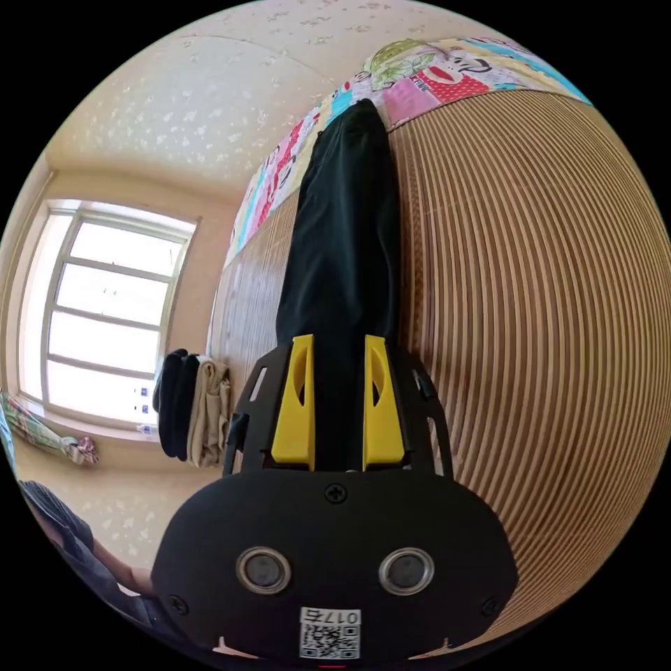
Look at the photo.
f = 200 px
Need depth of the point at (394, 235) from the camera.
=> Approximately 16.5 cm.
